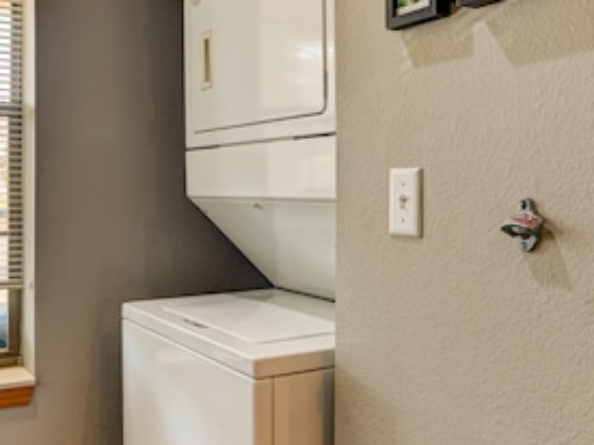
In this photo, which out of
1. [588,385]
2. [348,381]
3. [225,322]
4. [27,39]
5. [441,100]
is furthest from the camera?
[27,39]

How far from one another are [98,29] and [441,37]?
136cm

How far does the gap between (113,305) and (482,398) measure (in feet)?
4.65

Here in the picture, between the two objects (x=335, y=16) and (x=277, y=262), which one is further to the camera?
(x=277, y=262)

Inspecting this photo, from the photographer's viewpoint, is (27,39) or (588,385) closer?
(588,385)

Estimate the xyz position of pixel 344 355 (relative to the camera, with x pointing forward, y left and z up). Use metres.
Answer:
(1.46, -0.09, -0.27)

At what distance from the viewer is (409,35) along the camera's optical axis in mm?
1278

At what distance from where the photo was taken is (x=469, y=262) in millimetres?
1189

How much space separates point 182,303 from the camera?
2.03 meters

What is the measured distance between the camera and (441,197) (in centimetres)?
123

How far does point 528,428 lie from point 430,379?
0.19 m

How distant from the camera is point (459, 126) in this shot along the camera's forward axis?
3.93ft

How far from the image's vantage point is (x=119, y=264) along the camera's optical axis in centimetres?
228

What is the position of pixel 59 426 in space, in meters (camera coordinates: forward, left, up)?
(2.18, 0.76, -0.65)

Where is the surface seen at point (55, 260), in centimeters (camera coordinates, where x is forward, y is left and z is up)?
(214, 77, -12)

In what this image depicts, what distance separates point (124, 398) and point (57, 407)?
0.28 m

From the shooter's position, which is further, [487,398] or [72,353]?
[72,353]

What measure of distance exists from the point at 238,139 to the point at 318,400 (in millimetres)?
752

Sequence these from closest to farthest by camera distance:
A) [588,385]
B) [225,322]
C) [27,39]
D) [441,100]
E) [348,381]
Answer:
[588,385] → [441,100] → [348,381] → [225,322] → [27,39]

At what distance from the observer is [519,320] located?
1.12 meters

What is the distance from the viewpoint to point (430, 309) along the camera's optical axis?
1263 mm

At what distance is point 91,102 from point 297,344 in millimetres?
1131

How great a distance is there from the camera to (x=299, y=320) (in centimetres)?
181
